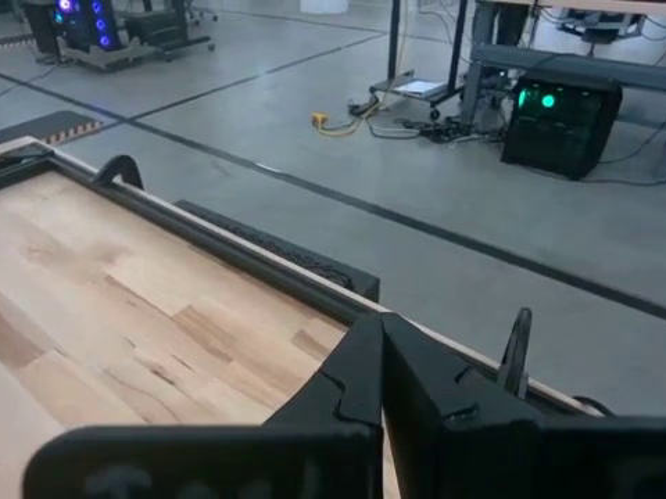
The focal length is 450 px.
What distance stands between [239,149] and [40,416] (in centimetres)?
257.1

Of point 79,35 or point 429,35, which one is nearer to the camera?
point 79,35

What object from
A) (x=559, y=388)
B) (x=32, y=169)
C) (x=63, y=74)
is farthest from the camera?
(x=63, y=74)

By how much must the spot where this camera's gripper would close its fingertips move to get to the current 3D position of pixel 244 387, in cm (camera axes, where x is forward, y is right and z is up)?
(27.6, -8.6, -10.0)

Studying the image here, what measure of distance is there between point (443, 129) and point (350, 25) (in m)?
3.013

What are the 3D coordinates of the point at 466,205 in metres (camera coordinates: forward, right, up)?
(2.245, 0.667, 0.218)

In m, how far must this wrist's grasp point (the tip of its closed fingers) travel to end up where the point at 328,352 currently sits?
0.317

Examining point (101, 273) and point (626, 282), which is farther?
point (626, 282)

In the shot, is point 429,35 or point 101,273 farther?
point 429,35

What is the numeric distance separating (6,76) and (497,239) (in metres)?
4.498

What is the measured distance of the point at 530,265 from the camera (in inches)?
73.50

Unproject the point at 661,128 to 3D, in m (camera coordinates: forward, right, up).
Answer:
(2.921, 2.144, 0.793)

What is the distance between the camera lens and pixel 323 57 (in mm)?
4434

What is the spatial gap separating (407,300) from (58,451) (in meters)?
1.698

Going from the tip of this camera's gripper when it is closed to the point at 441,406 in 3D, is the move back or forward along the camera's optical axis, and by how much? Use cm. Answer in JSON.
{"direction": "back", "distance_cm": 4.6}

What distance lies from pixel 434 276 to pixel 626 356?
69.8 centimetres

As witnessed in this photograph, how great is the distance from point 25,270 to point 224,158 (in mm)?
2267

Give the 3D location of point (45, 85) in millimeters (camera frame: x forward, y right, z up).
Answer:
(3822, -2469, 1410)

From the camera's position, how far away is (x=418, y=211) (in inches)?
86.97

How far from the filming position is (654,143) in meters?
2.860

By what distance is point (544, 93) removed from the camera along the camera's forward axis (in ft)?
7.889

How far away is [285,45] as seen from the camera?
15.800 ft

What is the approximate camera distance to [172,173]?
253.1cm

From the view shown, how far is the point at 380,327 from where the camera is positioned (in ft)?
0.309

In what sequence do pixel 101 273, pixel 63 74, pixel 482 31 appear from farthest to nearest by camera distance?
pixel 63 74 → pixel 482 31 → pixel 101 273

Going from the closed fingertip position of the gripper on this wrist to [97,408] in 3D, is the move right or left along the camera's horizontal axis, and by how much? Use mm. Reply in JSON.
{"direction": "left", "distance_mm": 205}

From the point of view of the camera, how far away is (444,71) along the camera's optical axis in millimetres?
3668
